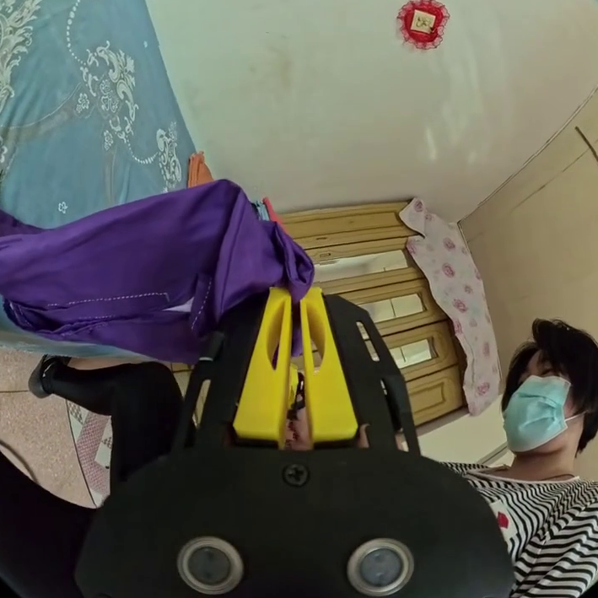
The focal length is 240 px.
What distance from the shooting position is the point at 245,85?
105.2cm

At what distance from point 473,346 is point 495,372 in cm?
50.6

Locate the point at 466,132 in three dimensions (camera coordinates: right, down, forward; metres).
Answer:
(1.588, -1.557, 1.568)

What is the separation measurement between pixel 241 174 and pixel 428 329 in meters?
2.339

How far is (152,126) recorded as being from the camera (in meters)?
0.733

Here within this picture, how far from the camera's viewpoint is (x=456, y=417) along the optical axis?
196.9 cm

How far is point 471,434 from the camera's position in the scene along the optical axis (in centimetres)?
188.9

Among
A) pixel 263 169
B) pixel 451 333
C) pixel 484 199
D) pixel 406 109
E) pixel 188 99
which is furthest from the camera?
pixel 484 199

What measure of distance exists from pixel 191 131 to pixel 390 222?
215.3cm

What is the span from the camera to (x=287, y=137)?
1.542 meters

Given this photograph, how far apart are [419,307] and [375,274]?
0.590m

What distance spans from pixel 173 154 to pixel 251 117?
0.654 m

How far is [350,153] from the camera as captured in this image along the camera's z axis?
1.813m

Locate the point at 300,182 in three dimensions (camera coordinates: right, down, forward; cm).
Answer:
(1.9, -110.0, 208.7)

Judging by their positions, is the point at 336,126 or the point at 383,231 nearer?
the point at 336,126

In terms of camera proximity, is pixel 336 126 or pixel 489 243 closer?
pixel 336 126

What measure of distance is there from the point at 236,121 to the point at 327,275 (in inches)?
63.95

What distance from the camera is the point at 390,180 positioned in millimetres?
2230

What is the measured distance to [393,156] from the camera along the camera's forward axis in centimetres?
188.6

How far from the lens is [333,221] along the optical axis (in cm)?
245.8

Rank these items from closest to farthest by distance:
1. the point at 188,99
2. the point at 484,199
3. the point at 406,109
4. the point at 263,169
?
the point at 188,99, the point at 406,109, the point at 263,169, the point at 484,199

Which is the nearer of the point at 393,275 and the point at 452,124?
the point at 452,124

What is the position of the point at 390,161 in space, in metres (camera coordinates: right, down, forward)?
(0.885, -1.308, 1.947)
